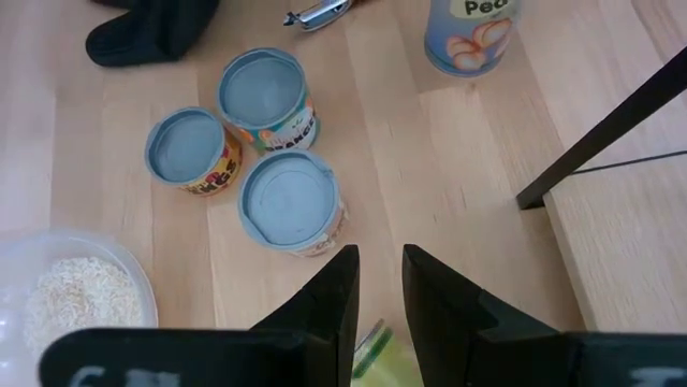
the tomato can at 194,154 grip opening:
7.0 centimeters
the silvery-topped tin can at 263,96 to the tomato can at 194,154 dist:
7.2 centimeters
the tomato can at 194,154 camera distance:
26.5 centimeters
